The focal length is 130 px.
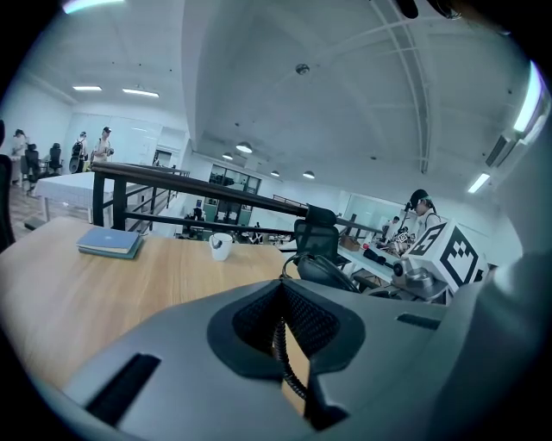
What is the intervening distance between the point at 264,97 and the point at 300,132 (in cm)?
148.7

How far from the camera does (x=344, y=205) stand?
5419 millimetres

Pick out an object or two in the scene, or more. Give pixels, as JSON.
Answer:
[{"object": "coiled cord", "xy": [278, 338]}, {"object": "black handbag", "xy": [323, 270]}]

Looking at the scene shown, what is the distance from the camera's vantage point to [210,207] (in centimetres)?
603.0

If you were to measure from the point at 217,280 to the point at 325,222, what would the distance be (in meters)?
0.92

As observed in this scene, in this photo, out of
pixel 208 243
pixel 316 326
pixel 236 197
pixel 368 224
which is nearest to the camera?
pixel 316 326

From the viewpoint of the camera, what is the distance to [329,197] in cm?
572.0

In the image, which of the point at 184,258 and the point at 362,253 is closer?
the point at 184,258

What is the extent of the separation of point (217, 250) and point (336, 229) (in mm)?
1040

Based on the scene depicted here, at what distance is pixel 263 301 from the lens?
0.08 m

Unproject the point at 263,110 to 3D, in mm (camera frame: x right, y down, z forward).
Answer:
(-354, -2798, 2821)

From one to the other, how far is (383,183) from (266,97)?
4675mm

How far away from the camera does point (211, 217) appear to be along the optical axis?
6.06 meters

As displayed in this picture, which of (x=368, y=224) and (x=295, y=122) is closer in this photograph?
(x=295, y=122)

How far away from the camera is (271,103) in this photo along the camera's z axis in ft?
8.31

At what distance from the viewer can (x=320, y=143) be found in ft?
12.14

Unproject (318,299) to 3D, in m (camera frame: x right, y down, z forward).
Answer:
(0.026, 0.051, 0.072)

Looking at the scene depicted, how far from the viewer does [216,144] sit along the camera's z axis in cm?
503.2
